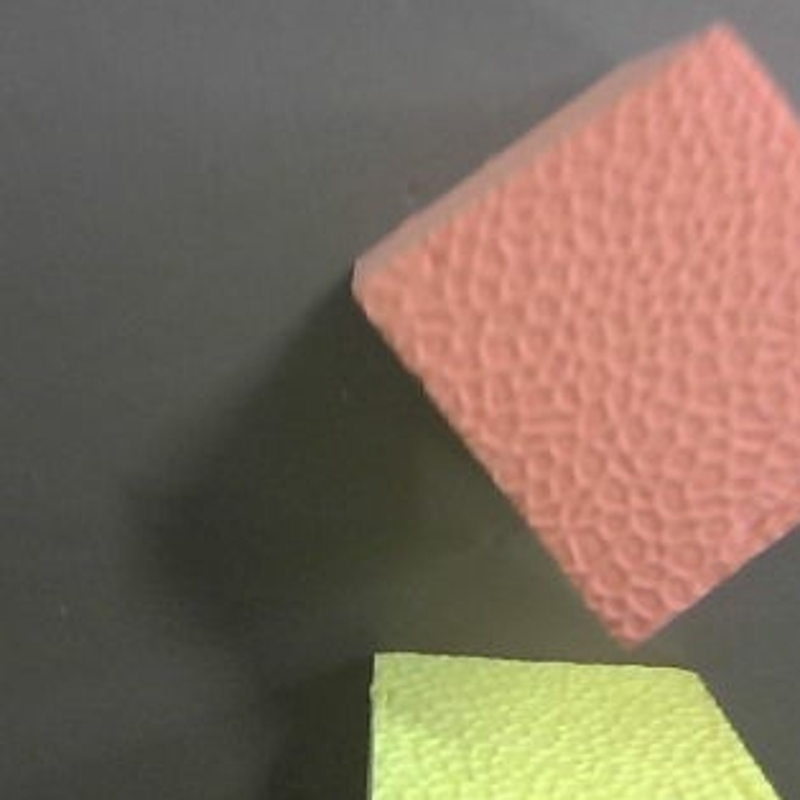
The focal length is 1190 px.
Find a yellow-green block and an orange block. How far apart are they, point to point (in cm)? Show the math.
Yellow-green block: pixel (554, 773), depth ≈ 17.8 cm
Orange block: pixel (661, 319), depth ≈ 15.2 cm
Offset across the image ≈ 7.0 cm
Depth offset = 17.8 − 15.2 = 2.6 cm
Total distance = √(offset across the image² + depth offset²) = √(7.0² + 2.6²) = 7.5 cm
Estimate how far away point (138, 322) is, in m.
0.209
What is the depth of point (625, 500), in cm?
15.4
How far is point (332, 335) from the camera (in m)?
0.211
